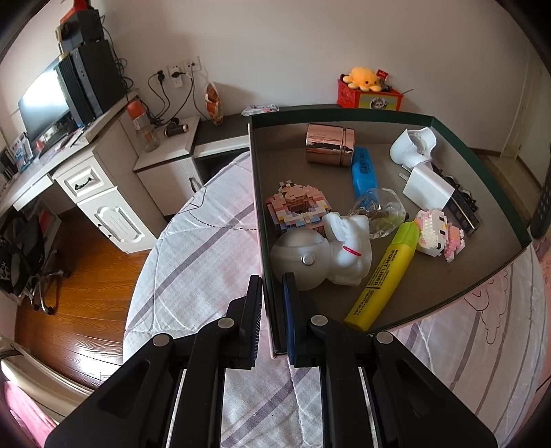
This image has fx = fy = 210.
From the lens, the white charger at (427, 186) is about 6.5 in away.
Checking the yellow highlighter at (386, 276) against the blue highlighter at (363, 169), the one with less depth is the yellow highlighter.
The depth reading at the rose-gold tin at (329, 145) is 8.1 in.
